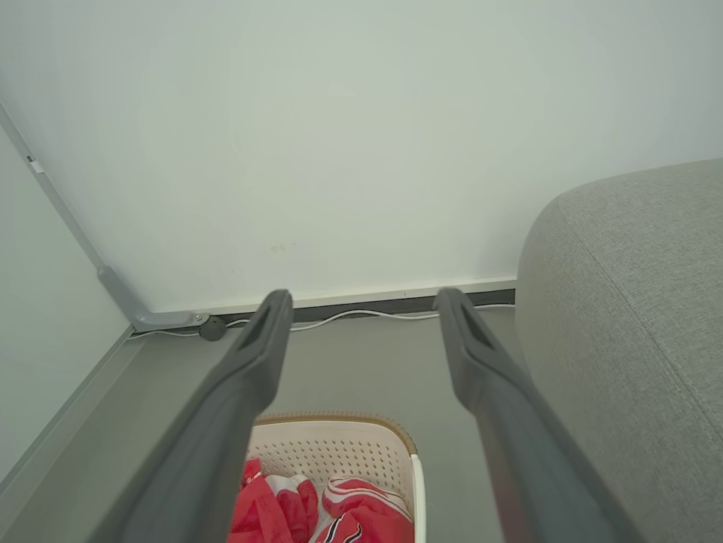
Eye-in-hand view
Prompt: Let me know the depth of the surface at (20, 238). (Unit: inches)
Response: 23.5 inches

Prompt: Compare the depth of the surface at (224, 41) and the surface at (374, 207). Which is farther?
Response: The surface at (374, 207)

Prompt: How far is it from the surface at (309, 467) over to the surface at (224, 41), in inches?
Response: 23.7 inches

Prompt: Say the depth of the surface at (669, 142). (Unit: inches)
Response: 21.1 inches

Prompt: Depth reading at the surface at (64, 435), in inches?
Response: 25.0 inches

